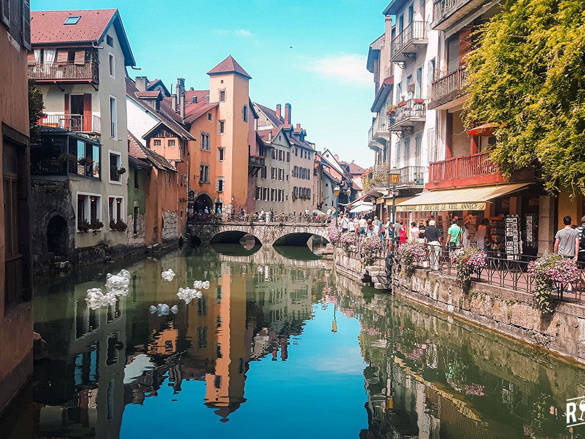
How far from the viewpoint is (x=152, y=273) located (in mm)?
28493

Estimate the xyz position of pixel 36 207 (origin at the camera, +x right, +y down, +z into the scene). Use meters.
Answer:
(-11.18, -0.50, 25.01)

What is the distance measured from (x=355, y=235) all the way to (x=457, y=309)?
533 inches

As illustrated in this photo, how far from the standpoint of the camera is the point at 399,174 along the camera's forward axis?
29.9 m

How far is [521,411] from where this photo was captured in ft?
33.2

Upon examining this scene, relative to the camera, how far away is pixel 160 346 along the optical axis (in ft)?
45.0

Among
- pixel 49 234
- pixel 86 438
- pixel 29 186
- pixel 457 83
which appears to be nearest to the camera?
pixel 86 438

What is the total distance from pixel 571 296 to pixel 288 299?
11.9 metres

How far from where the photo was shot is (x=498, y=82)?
51.6ft

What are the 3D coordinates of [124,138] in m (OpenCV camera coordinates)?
(-10.44, -5.02, 35.73)

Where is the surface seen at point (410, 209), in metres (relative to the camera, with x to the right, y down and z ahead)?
(4.51, -0.40, 22.50)

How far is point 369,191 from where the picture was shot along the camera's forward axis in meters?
35.8

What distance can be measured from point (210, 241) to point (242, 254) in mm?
9896

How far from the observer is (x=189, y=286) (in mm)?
24158

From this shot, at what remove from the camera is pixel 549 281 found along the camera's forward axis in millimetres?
12423

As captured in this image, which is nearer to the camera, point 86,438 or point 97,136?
point 86,438

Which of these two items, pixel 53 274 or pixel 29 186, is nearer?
pixel 29 186

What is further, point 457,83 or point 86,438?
point 457,83

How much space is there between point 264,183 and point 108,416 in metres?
60.9

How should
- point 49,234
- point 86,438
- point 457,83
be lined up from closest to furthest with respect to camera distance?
point 86,438 < point 457,83 < point 49,234

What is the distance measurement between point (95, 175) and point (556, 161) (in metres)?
24.0

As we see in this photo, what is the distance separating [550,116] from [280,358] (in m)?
8.62

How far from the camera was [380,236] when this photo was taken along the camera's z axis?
1085 inches
